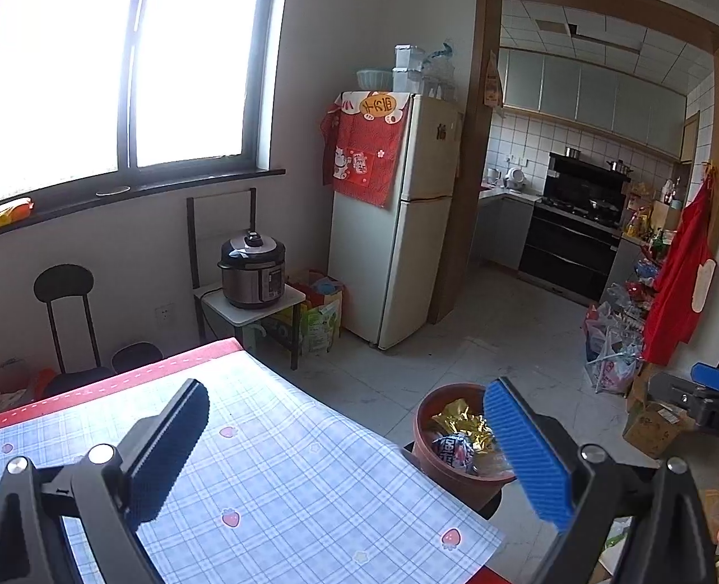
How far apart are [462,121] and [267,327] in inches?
62.56

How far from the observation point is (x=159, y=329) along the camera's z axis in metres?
1.431

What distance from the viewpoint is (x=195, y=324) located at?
1.598m

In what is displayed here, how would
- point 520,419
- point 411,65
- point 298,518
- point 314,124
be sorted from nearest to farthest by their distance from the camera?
point 520,419, point 298,518, point 411,65, point 314,124

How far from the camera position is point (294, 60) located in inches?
56.52

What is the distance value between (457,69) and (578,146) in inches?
83.38

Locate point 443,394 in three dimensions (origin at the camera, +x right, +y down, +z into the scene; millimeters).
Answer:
(178, 218, 698)

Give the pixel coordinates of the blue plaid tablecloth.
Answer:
(292,499)

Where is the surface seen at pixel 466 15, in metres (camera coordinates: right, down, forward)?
(0.636, -1.590, 1.448)

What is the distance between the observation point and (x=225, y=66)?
4.342 ft

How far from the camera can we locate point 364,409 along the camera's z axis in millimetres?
1548

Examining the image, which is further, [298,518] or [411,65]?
[411,65]

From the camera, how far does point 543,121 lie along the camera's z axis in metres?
2.989

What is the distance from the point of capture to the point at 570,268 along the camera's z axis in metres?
2.851

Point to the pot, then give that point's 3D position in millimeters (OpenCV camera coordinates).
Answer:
(435, 464), at (133, 298, 534)

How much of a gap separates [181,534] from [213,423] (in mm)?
212

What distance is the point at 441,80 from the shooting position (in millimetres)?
1485

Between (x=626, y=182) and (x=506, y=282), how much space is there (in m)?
1.698

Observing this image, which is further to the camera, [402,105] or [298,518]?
[402,105]
